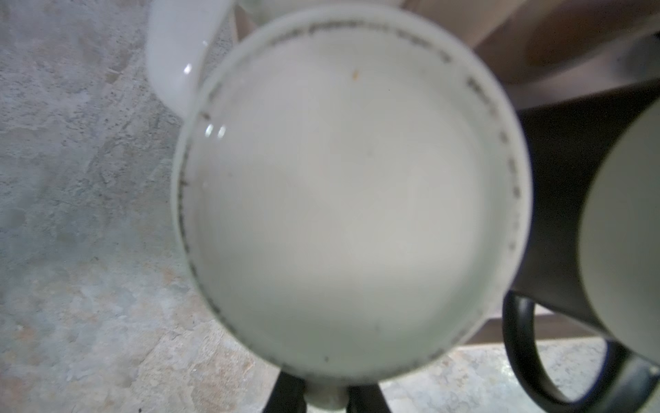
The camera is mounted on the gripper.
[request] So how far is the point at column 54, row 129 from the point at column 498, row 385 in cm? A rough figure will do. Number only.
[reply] 31
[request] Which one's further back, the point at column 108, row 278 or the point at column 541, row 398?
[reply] point at column 108, row 278
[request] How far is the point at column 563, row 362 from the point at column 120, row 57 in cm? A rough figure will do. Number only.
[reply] 32
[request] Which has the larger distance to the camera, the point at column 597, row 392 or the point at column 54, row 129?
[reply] point at column 54, row 129
